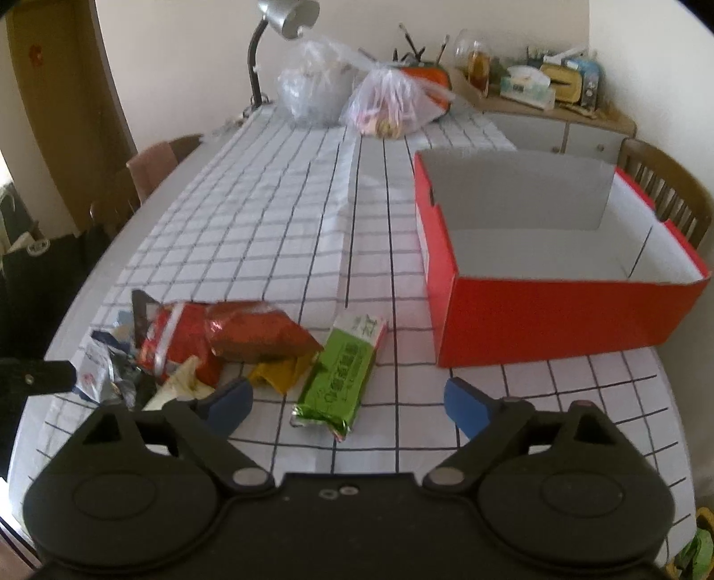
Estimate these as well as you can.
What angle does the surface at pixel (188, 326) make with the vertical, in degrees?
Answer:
74 deg
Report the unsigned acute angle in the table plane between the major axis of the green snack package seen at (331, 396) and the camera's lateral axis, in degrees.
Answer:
72 deg
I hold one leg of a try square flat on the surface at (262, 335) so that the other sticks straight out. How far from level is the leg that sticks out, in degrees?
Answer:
49 deg
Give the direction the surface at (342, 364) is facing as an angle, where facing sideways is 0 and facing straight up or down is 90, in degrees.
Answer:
87 deg
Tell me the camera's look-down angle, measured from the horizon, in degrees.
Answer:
45 deg
